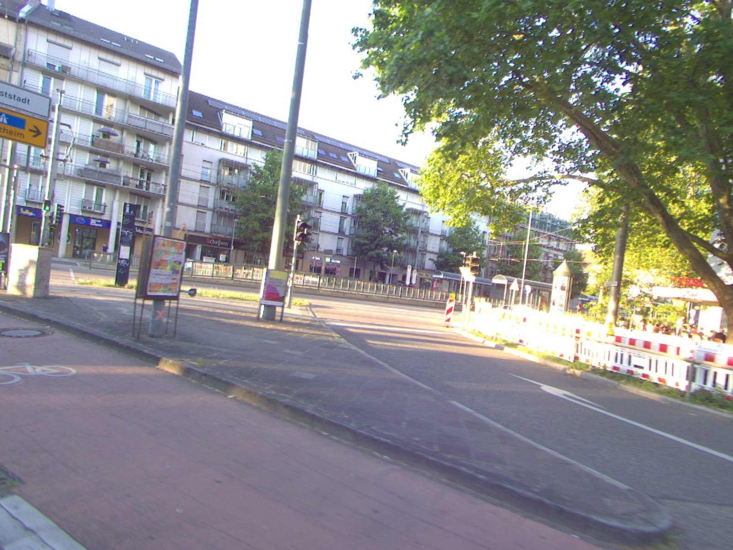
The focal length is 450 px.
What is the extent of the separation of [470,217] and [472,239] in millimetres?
50129

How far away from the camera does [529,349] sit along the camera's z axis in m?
14.1

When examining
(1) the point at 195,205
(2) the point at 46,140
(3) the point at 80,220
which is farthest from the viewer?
(1) the point at 195,205

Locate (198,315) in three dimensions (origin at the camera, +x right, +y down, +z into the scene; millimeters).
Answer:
(-3853, 887, 10515)

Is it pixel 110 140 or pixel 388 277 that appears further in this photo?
pixel 388 277

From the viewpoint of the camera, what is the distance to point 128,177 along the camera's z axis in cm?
4509

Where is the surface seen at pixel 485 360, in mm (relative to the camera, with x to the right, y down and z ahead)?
(2939, 2020, 10952)

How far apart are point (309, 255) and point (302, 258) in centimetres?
109

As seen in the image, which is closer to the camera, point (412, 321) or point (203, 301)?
point (203, 301)

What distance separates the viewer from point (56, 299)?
32.9 ft

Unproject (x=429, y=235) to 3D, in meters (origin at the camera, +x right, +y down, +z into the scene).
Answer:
(10.01, -5.86, 70.51)

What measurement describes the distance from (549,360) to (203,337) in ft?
29.7

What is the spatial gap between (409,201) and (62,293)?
59781 millimetres

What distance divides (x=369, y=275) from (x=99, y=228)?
32.9m

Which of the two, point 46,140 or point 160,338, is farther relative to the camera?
point 46,140

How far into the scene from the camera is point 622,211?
17.0 metres

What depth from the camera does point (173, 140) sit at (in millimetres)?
7103

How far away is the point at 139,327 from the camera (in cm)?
769

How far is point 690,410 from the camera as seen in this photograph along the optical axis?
834 cm

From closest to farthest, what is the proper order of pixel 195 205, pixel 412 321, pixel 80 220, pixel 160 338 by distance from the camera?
pixel 160 338 → pixel 412 321 → pixel 80 220 → pixel 195 205

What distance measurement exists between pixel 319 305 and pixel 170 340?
15.1m

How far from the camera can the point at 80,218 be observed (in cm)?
4253

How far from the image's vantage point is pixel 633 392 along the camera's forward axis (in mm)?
9478
